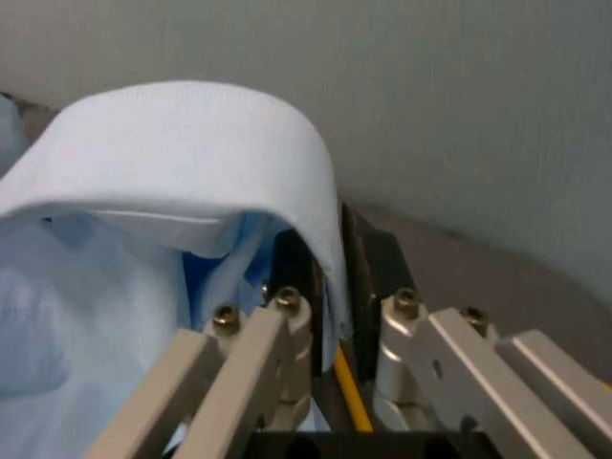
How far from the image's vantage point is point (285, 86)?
13.87 inches

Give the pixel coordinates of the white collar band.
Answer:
(191, 125)
